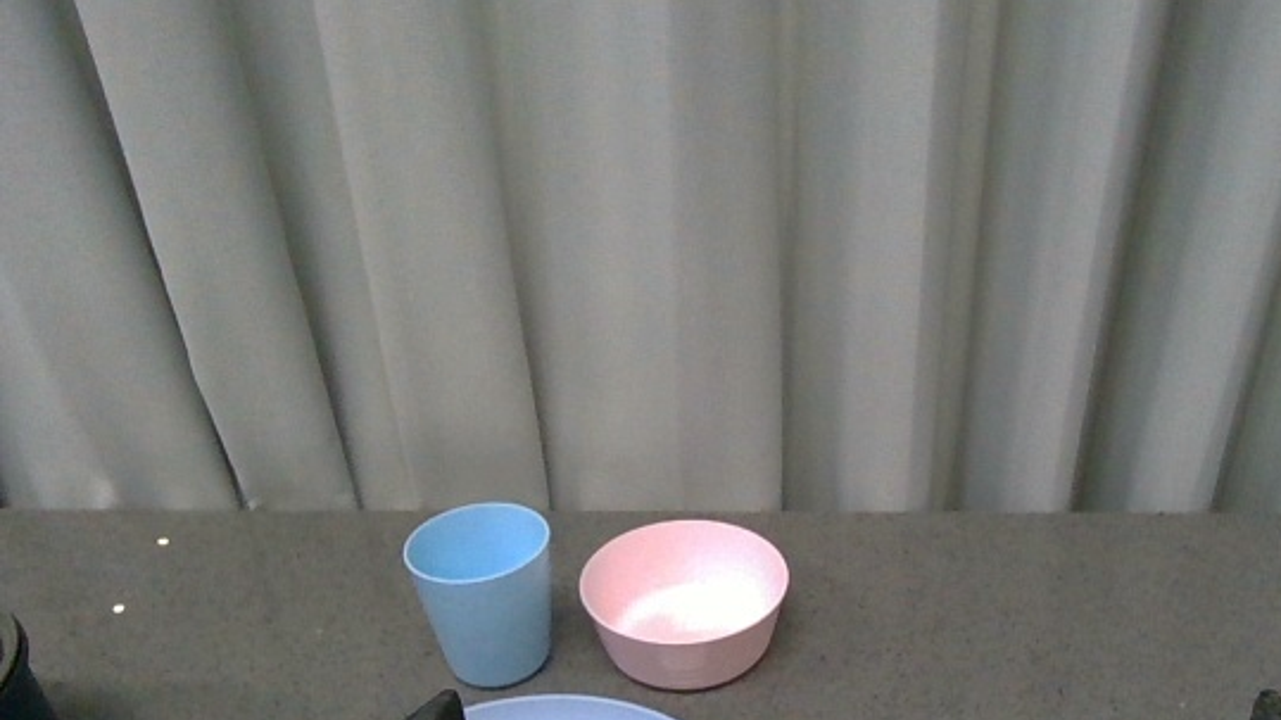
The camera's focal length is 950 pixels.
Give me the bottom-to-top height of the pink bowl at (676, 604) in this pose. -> 0.040 m
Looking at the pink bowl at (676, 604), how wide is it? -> 0.115 m
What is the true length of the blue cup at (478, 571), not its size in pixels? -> 0.104 m
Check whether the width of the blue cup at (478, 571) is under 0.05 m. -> no
